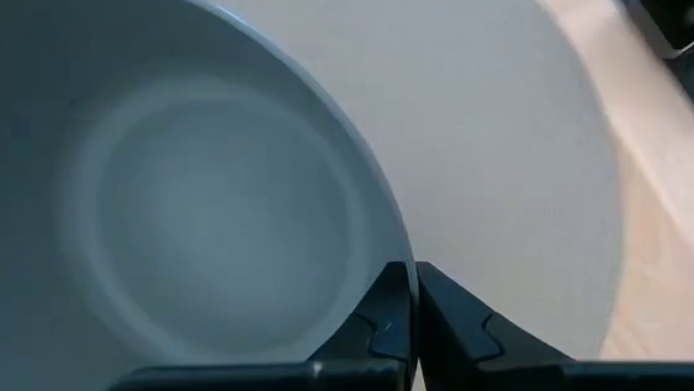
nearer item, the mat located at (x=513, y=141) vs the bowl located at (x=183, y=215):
the bowl
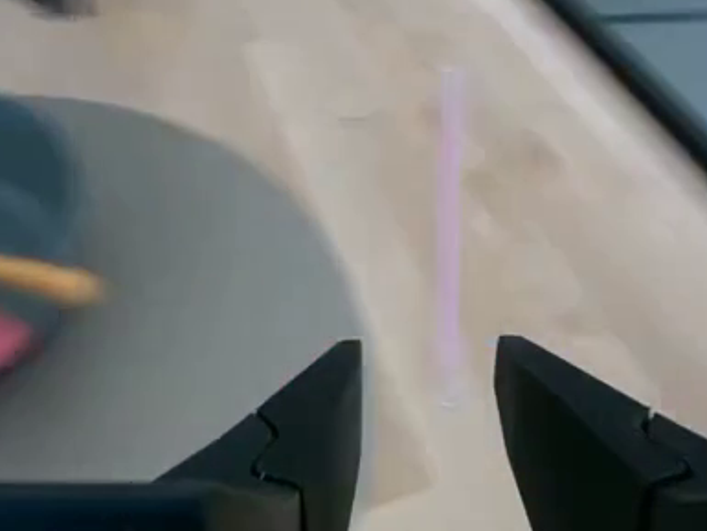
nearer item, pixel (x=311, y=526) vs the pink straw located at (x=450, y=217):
pixel (x=311, y=526)
